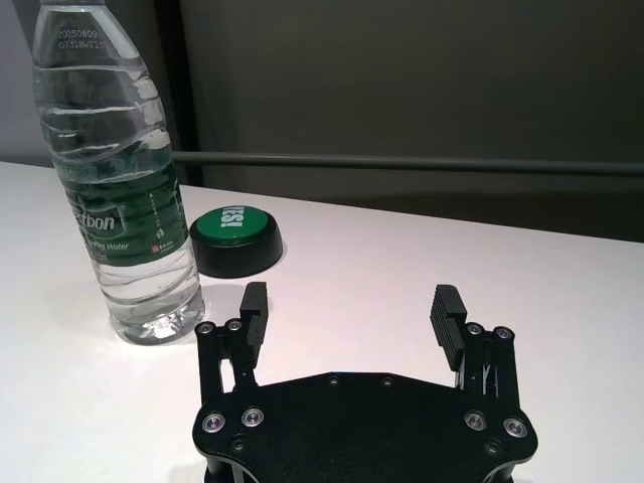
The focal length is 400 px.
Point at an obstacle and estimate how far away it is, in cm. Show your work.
Pixel: (122, 181)
Endpoints: (61, 181), (172, 157)
Size in pixels = sqrt((172 - 61)^2 + (181 - 157)^2) = 114 px
Actual size: about 5.7 cm
Distance from the camera = focal length * actual size / size in pixels = 400 * 5.7 / 114 = 20.0 cm
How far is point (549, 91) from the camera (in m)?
0.765
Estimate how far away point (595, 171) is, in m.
0.662
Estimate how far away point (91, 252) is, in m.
0.231
